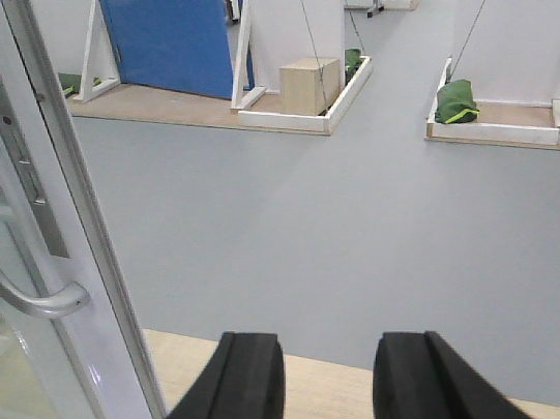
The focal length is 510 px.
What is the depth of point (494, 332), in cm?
148.8
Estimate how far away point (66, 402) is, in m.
0.71
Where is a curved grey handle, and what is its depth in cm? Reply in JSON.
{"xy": [56, 305], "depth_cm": 50.8}
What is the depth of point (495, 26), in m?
2.66
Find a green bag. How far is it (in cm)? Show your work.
Location: (457, 106)
Opposite edges: (438, 101), (474, 101)
Span in pixels = 474 - 438 = 36 px
Physical span: about 17.4 cm
Distance from the camera = focal length * physical span / span in pixels = 510 * 17.4 / 36 = 246.5 cm
